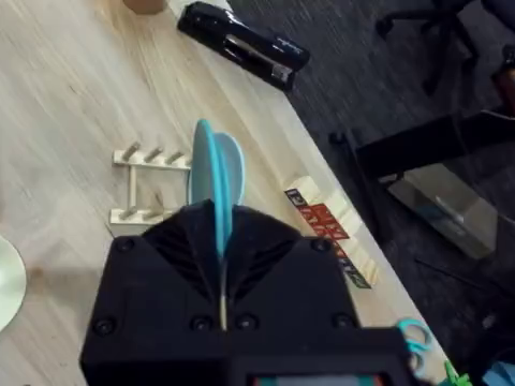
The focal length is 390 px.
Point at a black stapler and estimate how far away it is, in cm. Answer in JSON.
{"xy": [240, 43], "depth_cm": 51.9}
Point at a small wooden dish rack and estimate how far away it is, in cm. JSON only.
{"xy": [144, 192], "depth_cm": 46.3}
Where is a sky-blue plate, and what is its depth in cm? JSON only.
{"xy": [217, 176], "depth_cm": 18.9}
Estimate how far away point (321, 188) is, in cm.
57.2
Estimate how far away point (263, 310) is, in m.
0.135
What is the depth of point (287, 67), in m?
0.536
